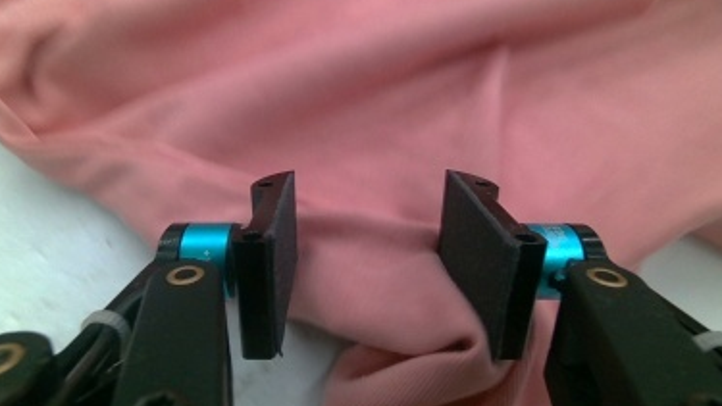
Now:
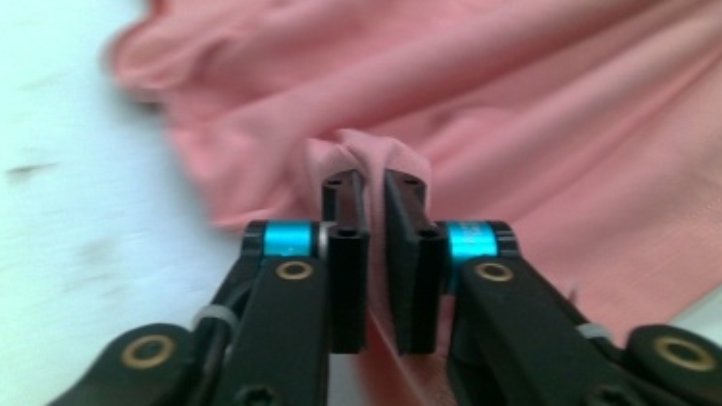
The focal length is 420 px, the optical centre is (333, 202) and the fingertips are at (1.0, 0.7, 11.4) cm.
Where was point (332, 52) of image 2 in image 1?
[210, 43]
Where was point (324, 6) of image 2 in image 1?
out of view
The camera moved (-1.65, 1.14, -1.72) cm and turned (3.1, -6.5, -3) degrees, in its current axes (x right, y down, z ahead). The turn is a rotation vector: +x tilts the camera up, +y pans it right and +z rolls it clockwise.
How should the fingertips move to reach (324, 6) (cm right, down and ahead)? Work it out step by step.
In image 1: out of view, so can't triangulate
Depth ≈ 16.5 cm
Right of the camera = (x - centre x) · depth / focal length = (324 - 333) · 16.5 / 420 = -0.4 cm
Down from the camera = (y - centre y) · depth / focal length = (6 - 202) · 16.5 / 420 = -7.7 cm
Offset = (right, down, depth) - fingertips = (-0.4, -7.7, 16.5) - (1.0, 0.7, 11.4) = (-1.4, -8.4, 5.1) cm
Between the fingers? no
